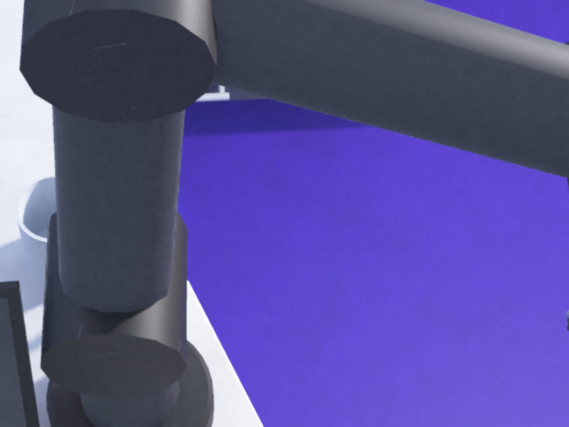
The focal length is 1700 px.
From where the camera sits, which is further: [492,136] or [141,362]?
[141,362]

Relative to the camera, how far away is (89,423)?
1.33 meters

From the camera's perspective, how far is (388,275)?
2514 mm

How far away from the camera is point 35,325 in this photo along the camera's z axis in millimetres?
1417

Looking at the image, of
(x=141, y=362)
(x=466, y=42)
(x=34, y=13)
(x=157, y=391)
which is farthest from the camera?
(x=157, y=391)

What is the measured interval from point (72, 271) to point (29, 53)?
0.935 ft

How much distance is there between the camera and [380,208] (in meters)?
2.57

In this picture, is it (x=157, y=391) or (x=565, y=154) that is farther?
(x=157, y=391)

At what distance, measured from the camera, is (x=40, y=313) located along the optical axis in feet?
4.67

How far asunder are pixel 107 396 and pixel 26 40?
0.47m

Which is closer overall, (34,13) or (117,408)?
(34,13)

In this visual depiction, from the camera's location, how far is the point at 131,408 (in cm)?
128.3

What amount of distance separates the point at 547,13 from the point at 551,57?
1813mm

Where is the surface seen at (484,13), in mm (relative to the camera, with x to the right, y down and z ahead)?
(325, -325, 2764)

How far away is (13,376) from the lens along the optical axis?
1251 mm

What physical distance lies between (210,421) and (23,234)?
0.702 ft

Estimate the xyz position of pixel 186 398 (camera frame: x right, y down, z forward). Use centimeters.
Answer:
(-7.7, 14.6, 134.7)

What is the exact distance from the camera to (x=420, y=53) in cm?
94.2

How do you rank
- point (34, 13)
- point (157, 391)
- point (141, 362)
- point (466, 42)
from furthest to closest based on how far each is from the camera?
point (157, 391)
point (141, 362)
point (466, 42)
point (34, 13)

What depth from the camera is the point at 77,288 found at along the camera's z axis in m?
1.14

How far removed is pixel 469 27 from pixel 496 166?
5.456ft

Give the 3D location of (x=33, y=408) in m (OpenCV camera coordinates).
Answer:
(-0.187, 0.146, 1.271)

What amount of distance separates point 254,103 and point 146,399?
142.4 centimetres
